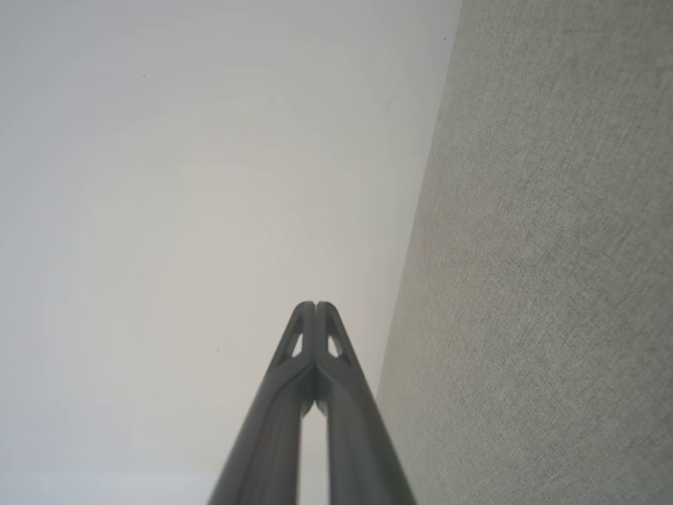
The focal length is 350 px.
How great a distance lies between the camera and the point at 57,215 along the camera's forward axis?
46.0 cm

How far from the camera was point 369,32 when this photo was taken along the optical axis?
448 millimetres

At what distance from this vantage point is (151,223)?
0.498 meters

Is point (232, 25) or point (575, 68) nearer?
point (575, 68)

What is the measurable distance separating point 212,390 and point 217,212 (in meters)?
0.365

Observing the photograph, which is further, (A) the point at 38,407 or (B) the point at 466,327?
(A) the point at 38,407

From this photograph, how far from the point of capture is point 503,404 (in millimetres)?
220

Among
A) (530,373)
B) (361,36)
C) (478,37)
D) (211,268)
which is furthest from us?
(211,268)

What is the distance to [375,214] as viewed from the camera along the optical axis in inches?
21.74

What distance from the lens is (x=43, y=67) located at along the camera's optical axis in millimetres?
381

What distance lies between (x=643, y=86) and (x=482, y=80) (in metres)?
0.134

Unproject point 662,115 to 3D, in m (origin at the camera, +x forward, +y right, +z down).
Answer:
(0.125, 0.115, -0.049)

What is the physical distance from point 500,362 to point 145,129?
18.79 inches

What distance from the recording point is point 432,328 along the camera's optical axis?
0.340 m

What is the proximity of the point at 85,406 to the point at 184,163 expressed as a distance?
20.33 inches

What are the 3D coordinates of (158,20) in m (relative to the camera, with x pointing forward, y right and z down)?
(0.395, -0.213, -0.279)

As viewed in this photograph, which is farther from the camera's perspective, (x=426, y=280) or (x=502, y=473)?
(x=426, y=280)

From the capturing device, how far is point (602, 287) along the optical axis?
0.152 metres

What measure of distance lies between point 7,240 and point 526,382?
0.645 metres

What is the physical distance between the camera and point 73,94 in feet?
1.320

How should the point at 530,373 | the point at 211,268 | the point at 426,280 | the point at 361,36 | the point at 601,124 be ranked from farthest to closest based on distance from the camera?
the point at 211,268 → the point at 361,36 → the point at 426,280 → the point at 530,373 → the point at 601,124

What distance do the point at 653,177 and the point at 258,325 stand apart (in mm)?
569

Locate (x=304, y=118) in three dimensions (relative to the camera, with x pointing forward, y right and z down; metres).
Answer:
(0.478, -0.044, -0.186)
